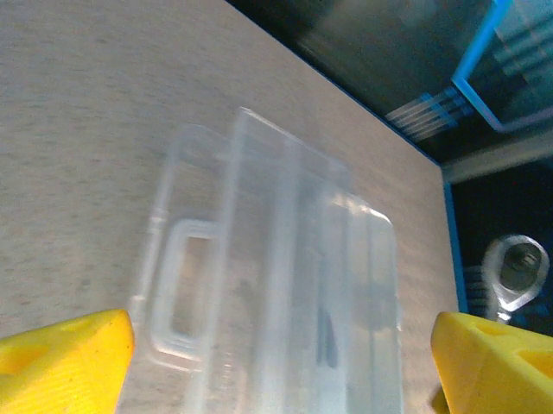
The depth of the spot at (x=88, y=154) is 29.5 cm.
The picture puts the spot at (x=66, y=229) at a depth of 27.0 cm.
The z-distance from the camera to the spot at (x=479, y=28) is 50.7 cm.
